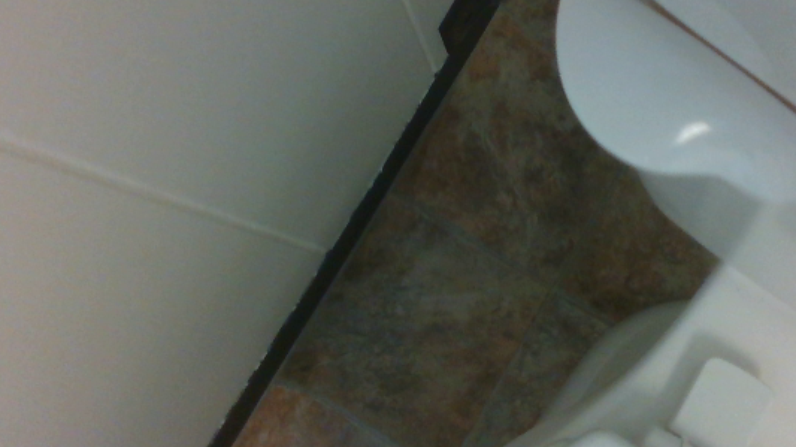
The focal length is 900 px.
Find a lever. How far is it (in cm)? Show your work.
Location: (678, 97)
Edges: (638, 168), (715, 53)
Span in pixels = sqrt((715 - 638)^2 + (168 - 53)^2) = 138 px
Actual span ≈ 2.9 cm
Distance = focal length * actual span / span in pixels = 900 * 2.9 / 138 = 18.9 cm
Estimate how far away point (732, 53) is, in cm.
18.6
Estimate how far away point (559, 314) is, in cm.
80.9
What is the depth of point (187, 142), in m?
0.422
